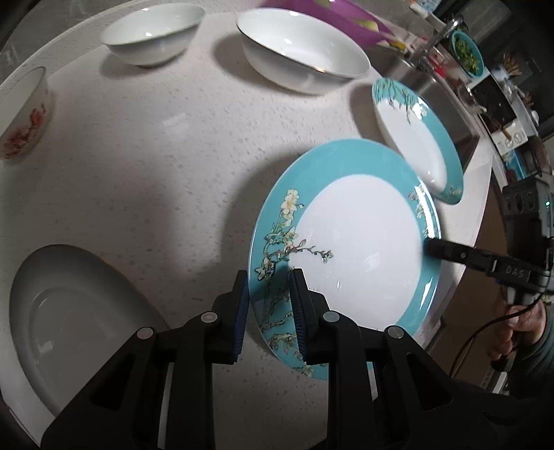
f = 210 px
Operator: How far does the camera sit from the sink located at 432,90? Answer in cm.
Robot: Depth: 67.1 centimetres.
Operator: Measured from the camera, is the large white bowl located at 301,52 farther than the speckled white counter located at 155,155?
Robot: Yes
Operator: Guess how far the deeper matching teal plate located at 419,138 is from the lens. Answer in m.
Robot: About 0.298 metres from the camera.
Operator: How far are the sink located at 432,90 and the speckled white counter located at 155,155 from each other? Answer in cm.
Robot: Approximately 117.5 centimetres.
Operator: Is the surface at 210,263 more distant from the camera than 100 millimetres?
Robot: Yes
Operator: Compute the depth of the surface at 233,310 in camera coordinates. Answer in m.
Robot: Looks like 0.082 metres.
